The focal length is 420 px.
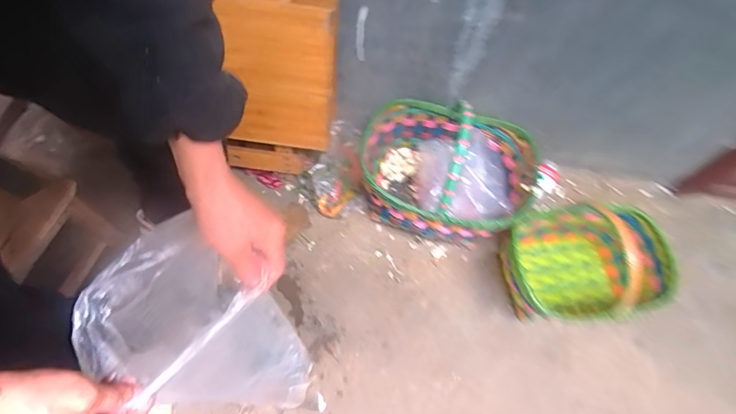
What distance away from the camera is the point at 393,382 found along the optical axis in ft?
3.015

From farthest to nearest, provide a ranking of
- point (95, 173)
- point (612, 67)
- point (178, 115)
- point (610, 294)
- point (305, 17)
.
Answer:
1. point (95, 173)
2. point (610, 294)
3. point (612, 67)
4. point (305, 17)
5. point (178, 115)

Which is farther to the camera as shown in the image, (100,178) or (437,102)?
(100,178)

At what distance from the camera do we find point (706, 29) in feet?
2.461

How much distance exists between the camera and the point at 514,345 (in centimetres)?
97.2

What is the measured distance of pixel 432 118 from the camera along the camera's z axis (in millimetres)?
1046

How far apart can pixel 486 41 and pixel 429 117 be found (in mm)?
235

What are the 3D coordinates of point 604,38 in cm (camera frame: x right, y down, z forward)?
(46.4, -33.1, 83.0)

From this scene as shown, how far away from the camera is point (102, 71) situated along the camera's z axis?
1.024ft

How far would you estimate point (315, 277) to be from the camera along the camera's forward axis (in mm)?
1016

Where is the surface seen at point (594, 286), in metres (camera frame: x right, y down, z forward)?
(0.545, 0.193, 1.020)

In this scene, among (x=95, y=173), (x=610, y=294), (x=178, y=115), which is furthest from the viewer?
(x=95, y=173)

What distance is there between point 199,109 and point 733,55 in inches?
37.04

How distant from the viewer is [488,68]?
932 millimetres

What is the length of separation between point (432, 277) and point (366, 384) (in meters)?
0.293

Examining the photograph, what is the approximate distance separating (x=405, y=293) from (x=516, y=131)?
46.4 centimetres

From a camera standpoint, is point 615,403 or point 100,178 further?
point 100,178

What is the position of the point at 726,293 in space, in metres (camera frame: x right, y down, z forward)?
(0.887, 0.213, 1.046)

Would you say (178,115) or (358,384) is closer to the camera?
(178,115)

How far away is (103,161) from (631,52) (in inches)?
50.35

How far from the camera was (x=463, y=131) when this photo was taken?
32.02 inches

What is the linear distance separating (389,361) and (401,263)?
0.234m

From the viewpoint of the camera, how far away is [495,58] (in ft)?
2.992
